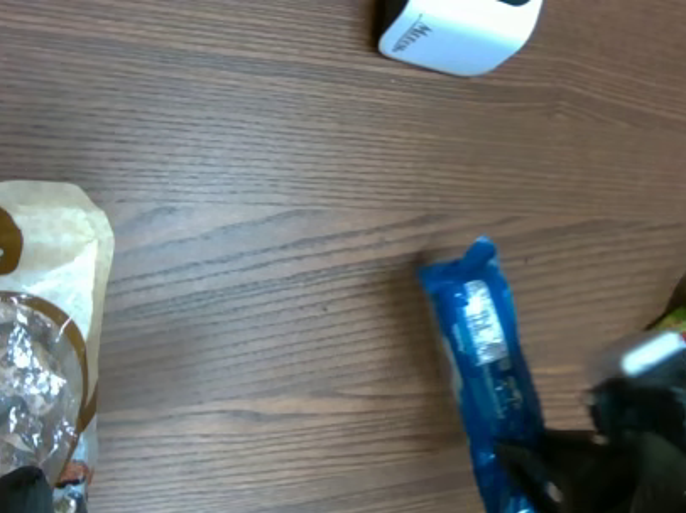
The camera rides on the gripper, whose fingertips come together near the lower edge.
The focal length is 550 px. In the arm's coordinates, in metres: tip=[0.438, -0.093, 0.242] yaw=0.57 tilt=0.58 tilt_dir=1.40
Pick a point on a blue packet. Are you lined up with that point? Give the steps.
Blue packet: pixel (463, 284)
Spot straight below the gripper: (160, 345)
Offset right in the image ≈ 0.176 m
Offset up in the image ≈ 0.037 m
Image right, in the arm's axes = (cos(yaw), sin(yaw)) = (cos(0.57), sin(0.57)) = (0.842, 0.540)
Image up, in the arm's axes = (-sin(yaw), cos(yaw)) = (-0.540, 0.842)
Move = offset right × image right + offset up × image up = 0.176 × (0.842, 0.540) + 0.037 × (-0.540, 0.842) = (0.128, 0.126) m
Target = tip + move = (0.438, -0.093) + (0.128, 0.126) = (0.566, 0.033) m
Length of the move = √(0.128² + 0.126²) = 0.180 m
Lined up (within 0.02 m)? 0.180 ≥ 0.02, so no
